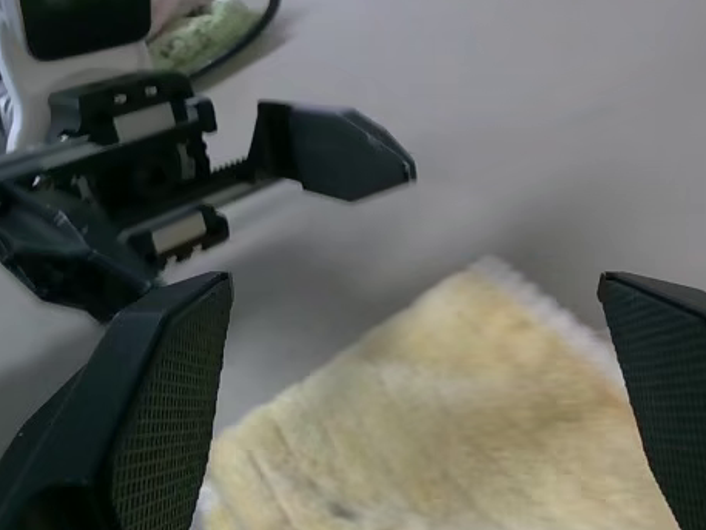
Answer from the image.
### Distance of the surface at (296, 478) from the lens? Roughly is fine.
approx. 8 in

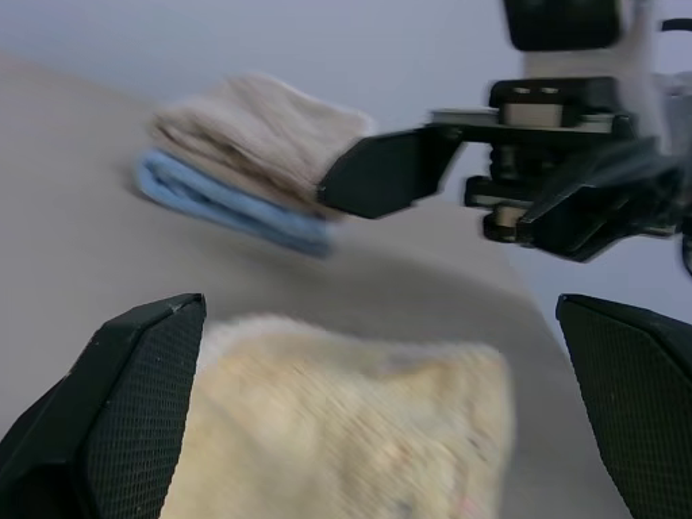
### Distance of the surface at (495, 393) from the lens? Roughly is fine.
approx. 10 in

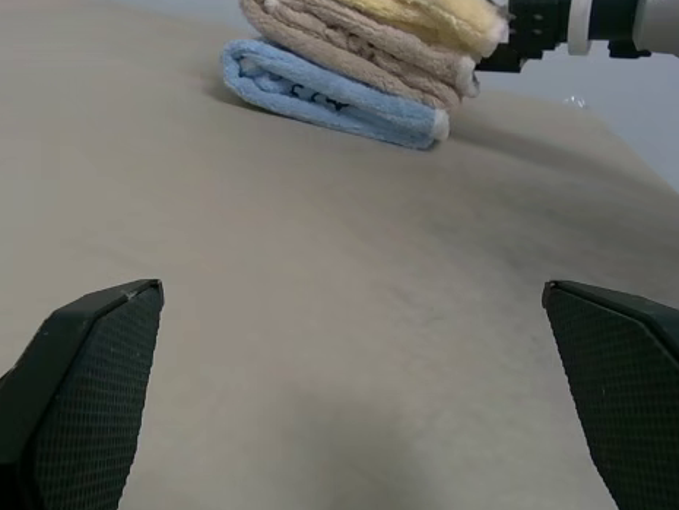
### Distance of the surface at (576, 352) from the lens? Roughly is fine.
approx. 4 in

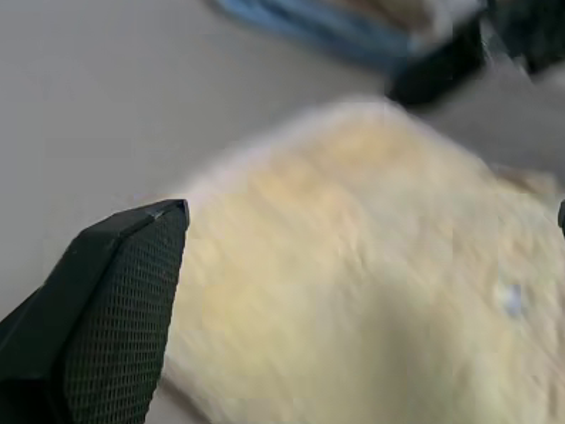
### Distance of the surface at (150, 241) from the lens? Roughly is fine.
approx. 3 in

